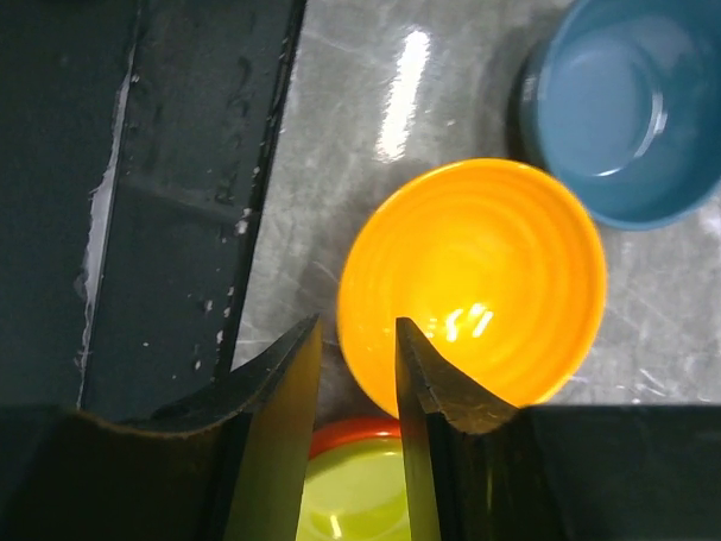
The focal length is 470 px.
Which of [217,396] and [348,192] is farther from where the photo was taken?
[348,192]

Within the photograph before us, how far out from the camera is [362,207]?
0.780 feet

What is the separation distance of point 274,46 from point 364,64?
0.04m

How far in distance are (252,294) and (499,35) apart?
0.18m

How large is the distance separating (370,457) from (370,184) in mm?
129

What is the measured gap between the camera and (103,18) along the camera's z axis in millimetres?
199

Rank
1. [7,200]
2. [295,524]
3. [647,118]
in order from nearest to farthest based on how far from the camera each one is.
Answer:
[295,524], [7,200], [647,118]

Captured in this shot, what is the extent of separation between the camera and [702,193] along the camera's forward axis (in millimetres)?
222

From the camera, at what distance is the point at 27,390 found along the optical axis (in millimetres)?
230

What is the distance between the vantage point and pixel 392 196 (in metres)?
0.19

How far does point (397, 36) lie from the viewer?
22.1cm

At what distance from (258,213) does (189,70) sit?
0.07 m

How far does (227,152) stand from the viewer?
8.69 inches

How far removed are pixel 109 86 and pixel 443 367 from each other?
19.5 centimetres

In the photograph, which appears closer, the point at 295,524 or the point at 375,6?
the point at 295,524

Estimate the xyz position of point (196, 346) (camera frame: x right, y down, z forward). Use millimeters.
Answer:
(-84, 39, 240)

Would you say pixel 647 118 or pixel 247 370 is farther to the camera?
pixel 647 118

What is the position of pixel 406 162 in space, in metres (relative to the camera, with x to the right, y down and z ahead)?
(0.024, -0.055, 0.236)

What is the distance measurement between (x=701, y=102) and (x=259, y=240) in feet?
0.77

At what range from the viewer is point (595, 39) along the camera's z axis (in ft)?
0.74

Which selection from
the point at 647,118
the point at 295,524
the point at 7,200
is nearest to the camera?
the point at 295,524

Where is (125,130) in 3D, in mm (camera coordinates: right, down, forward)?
(-106, -63, 211)

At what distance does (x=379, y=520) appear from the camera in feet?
0.84
